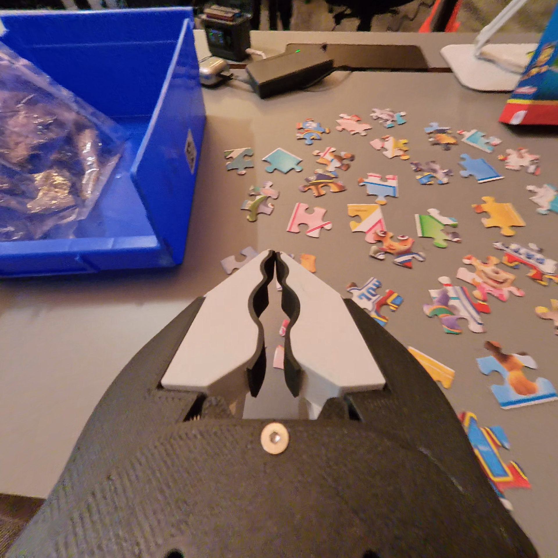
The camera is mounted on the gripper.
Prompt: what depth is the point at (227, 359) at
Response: Maybe 72 millimeters.

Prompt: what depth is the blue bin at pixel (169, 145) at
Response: Maybe 185 millimeters.

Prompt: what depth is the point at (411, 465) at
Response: Maybe 46 millimeters.

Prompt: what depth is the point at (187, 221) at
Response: Maybe 241 millimeters.

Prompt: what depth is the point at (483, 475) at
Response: Maybe 48 millimeters.

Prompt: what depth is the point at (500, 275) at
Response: Maybe 211 millimeters.

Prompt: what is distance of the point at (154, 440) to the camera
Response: 50 millimeters from the camera.

